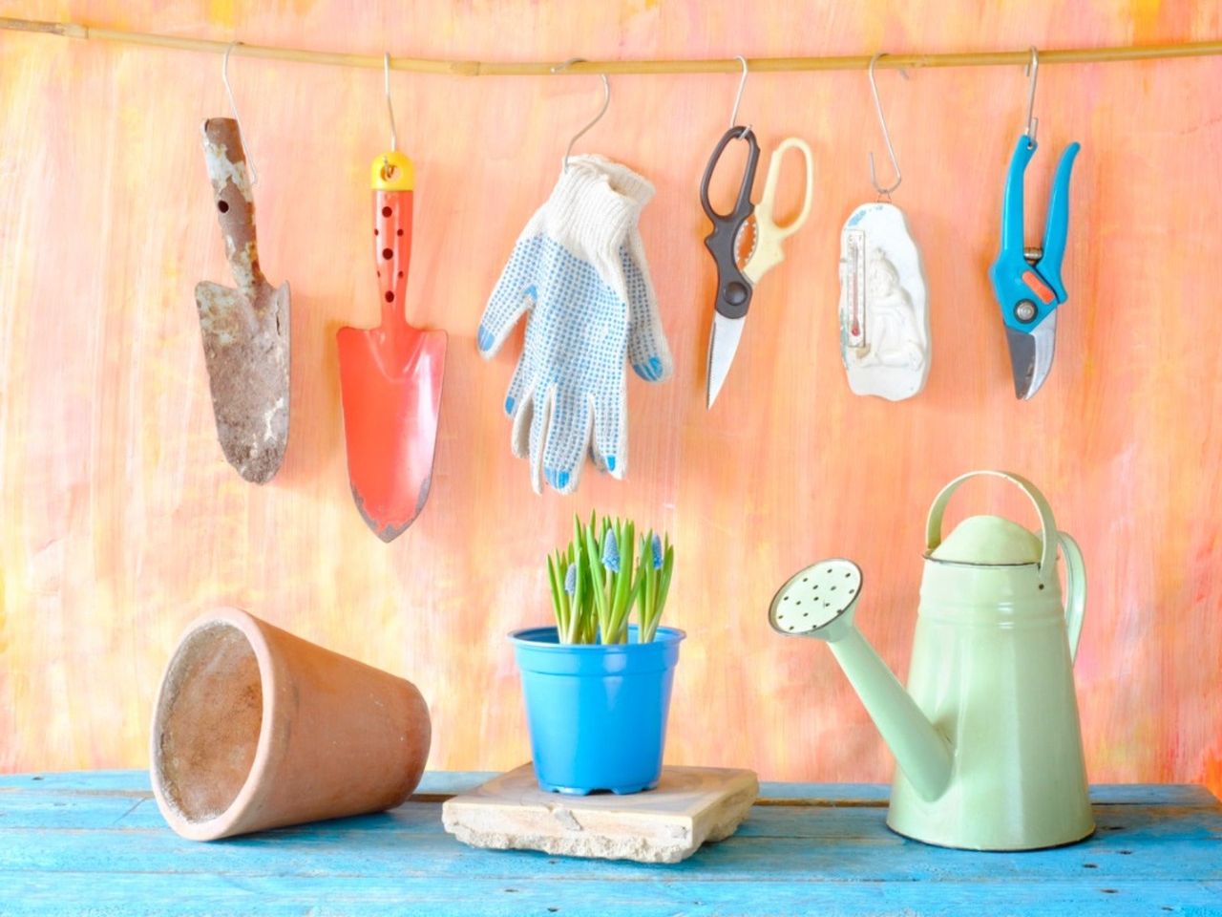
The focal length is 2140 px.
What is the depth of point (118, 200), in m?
1.604
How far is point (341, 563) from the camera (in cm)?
161.2
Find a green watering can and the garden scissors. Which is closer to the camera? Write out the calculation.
Green watering can: pixel (970, 680), depth ≈ 139.9 cm
Garden scissors: pixel (745, 244), depth ≈ 156.8 cm
Compare the depths: 139.9 < 156.8
Answer: green watering can
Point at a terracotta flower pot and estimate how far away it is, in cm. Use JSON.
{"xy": [279, 733], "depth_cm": 137.6}
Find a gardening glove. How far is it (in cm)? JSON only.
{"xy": [579, 323], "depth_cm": 155.0}
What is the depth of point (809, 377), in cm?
158.3
